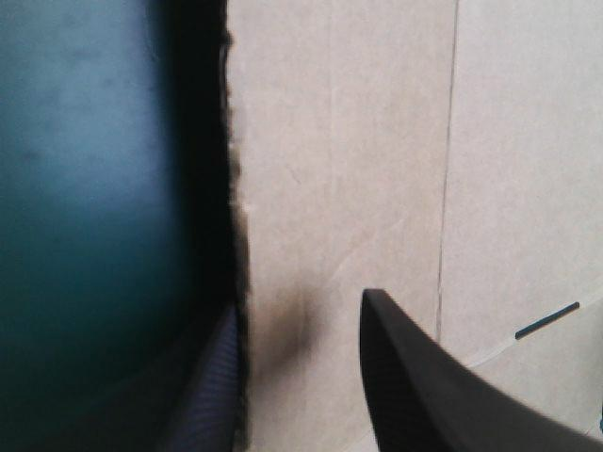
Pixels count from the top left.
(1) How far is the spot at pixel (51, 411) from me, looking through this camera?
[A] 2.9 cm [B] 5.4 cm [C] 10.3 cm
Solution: [C]
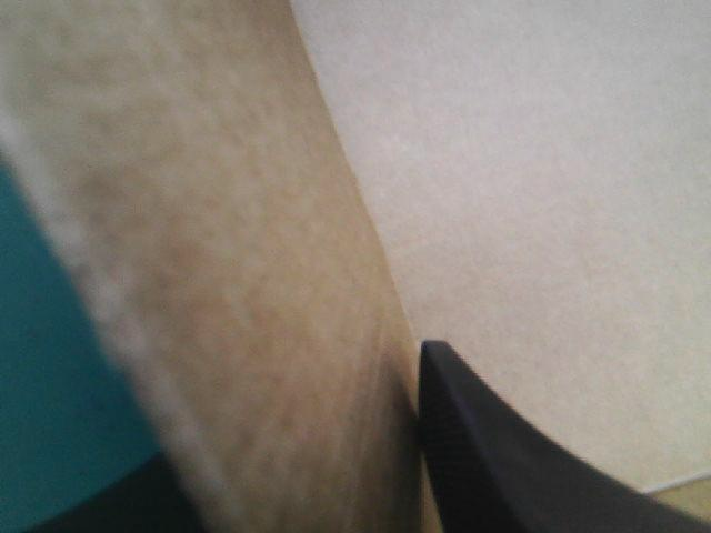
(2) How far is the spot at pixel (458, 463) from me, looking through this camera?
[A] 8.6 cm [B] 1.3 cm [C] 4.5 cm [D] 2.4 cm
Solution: [A]
